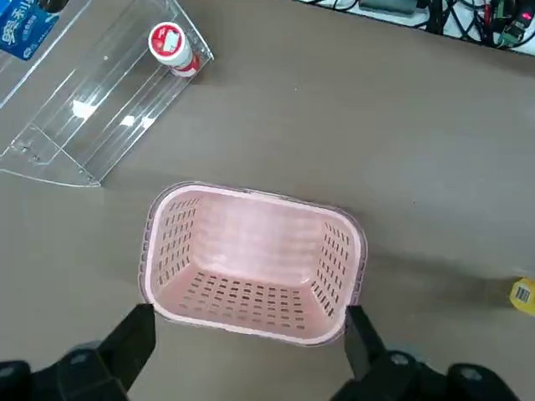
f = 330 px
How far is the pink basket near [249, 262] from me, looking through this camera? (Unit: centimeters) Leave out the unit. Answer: 61.1
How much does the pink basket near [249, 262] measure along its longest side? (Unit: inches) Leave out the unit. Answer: 11.7
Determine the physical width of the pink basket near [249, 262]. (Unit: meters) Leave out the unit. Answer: 0.198
